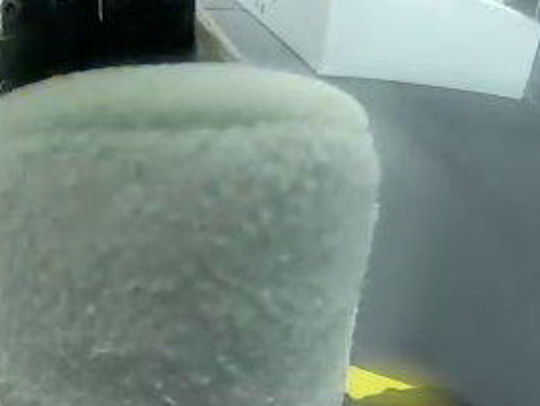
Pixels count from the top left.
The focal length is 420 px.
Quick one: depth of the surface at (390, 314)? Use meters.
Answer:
0.166 m
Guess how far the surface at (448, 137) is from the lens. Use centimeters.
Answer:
31.1 cm
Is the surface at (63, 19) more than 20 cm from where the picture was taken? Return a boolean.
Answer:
False
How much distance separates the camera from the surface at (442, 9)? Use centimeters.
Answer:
35.1 cm
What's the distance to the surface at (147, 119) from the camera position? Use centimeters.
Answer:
4.7 cm
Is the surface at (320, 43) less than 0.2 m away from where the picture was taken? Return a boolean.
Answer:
False
